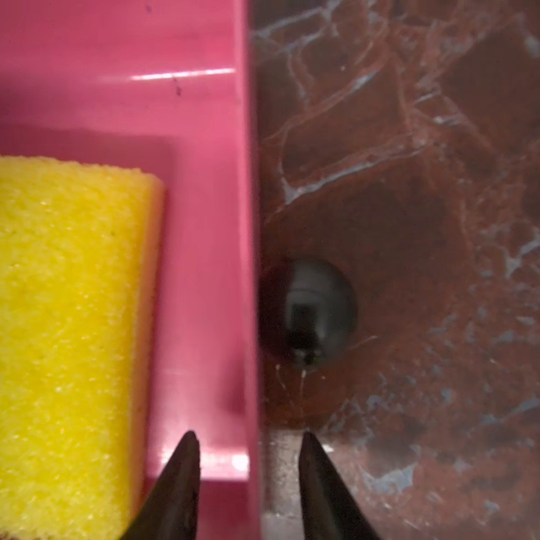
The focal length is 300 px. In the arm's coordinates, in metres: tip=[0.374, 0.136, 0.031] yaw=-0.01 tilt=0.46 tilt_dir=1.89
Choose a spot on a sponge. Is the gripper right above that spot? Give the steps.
Sponge: at (44, 231)
Spot straight below the gripper: (248, 445)
Gap right in the picture ≈ -0.072 m
Gap up in the picture ≈ 0.062 m
Picture right, in the arm's axes = (cos(yaw), sin(yaw)) = (cos(-0.01), sin(-0.01)) = (1.000, -0.010)
Picture up, in the arm's axes = (-sin(yaw), cos(yaw)) = (0.010, 1.000)
Move = gap right × picture right + gap up × picture up = -0.072 × (1.000, -0.010) + 0.062 × (0.010, 1.000) = (-0.071, 0.063) m
New position = tip + move = (0.374, 0.136) + (-0.071, 0.063) = (0.303, 0.199) m
Distance to move = √((-0.071)² + 0.063²) = 0.095 m
Lined up (within 0.02 m)? 0.095 ≥ 0.02, so no
